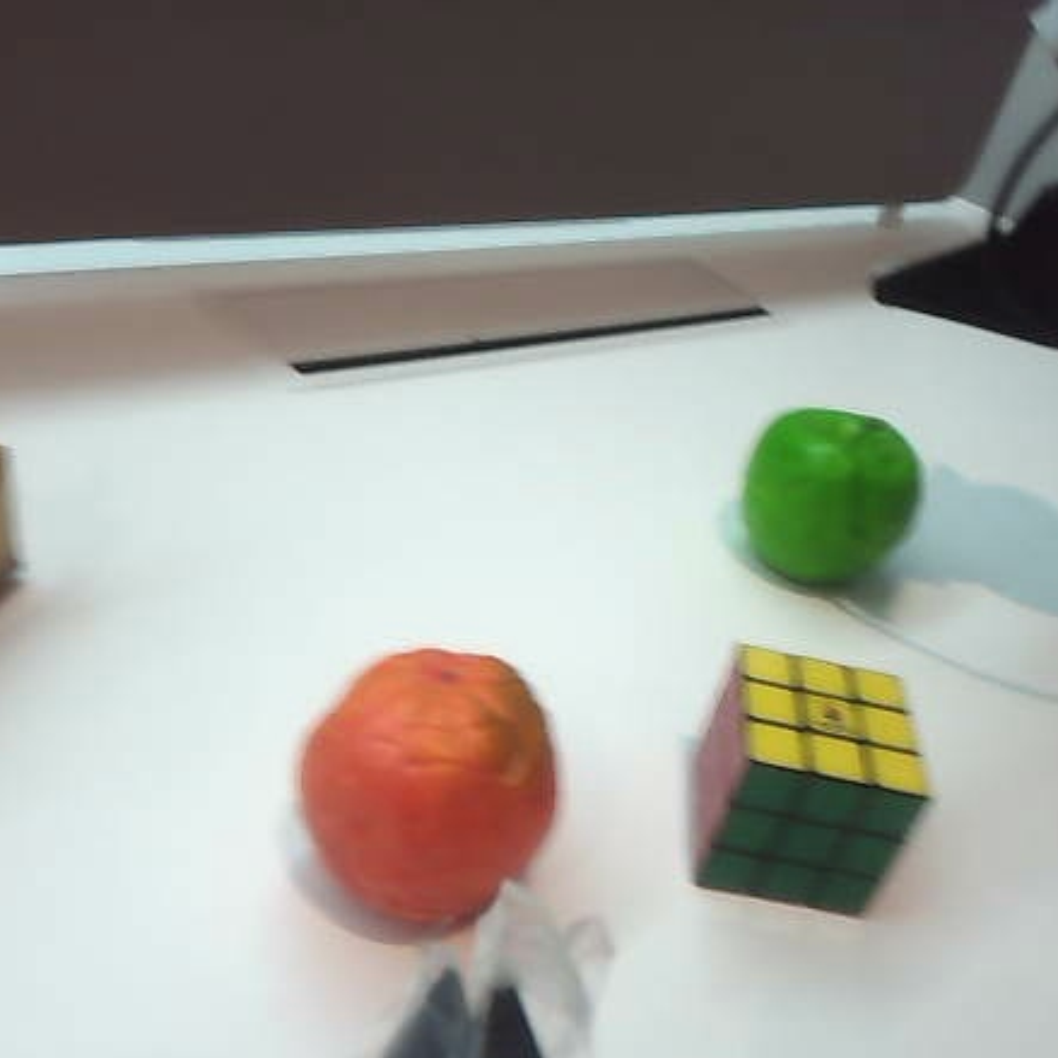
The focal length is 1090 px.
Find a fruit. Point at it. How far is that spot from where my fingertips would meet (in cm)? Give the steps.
Where the fingertips would meet: at (470, 1020), depth: about 9.5 cm
Fruit: at (425, 782), depth: about 28.0 cm
Forward = object depth - fingertip depth = 28.0 - 9.5 = 18.5 cm
Right of the fingertips: about -3.0 cm
Down from the fingertips: about 1.3 cm
Total distance = sqrt(forward^2 + right^2 + down^2) = sqrt(18.5^2 + (-3.0)^2 + 1.3^2) = 18.8 cm
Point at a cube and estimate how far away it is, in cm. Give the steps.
Location: (810, 772)
Edge pixels: (786, 902), (836, 663)
Span in pixels = sqrt((836 - 786)^2 + (902 - 663)^2) = 244 px
Physical span: about 7.9 cm
Distance = focal length * physical span / span in pixels = 1090 * 7.9 / 244 = 35.3 cm
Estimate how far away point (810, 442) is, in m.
0.476
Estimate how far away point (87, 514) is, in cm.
43.6
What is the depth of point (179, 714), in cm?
36.3
